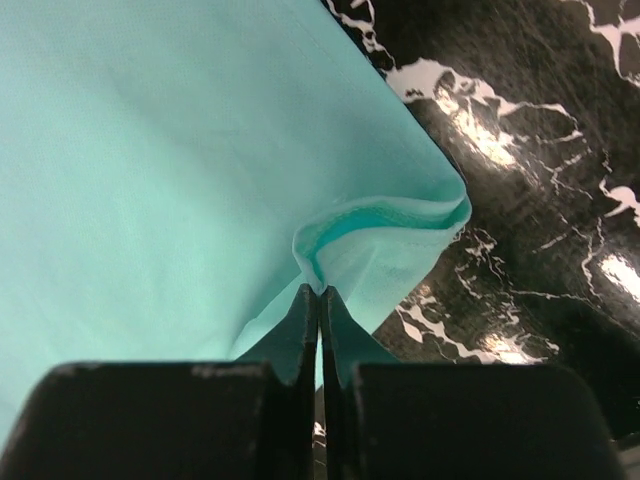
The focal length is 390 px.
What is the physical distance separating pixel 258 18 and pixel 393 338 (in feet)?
0.547

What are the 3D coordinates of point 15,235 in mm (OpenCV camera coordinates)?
(-178, -5, 223)

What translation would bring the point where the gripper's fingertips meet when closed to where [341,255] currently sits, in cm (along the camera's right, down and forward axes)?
(0.9, -1.5, 1.8)

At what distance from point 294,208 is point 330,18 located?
79 millimetres

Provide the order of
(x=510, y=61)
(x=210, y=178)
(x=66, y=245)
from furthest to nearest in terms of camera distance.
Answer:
(x=66, y=245) → (x=210, y=178) → (x=510, y=61)

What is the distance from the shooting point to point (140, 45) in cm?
15.6

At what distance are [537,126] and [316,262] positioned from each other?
0.336 feet

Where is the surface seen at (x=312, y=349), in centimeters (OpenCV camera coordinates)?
(-0.3, 2.4, 9.0)

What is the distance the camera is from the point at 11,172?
20.0 cm

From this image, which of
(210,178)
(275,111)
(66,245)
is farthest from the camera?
(66,245)

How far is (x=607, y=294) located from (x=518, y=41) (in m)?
0.124

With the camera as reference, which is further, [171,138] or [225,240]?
[225,240]

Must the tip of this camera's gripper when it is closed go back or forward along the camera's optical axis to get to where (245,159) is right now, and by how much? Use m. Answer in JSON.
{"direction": "forward", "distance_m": 0.026}

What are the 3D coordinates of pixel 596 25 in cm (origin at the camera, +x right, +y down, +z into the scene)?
(9.3, -7.5, 13.2)

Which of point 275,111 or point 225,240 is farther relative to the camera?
point 225,240

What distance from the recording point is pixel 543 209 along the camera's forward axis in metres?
0.167

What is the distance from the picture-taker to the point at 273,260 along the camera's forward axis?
0.198 metres

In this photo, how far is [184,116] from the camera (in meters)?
0.169

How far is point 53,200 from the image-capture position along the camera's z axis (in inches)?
8.19

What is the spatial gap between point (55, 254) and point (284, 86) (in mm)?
173

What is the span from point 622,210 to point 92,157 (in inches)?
9.51

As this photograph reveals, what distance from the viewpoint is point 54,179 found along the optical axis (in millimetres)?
200

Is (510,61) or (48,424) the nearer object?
(48,424)

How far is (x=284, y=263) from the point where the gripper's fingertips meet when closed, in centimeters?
5.2

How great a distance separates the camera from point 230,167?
178 millimetres

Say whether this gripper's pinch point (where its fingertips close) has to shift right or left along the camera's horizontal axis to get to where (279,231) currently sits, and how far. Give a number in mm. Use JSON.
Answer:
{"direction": "left", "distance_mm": 20}

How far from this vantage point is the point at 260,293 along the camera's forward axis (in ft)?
0.690
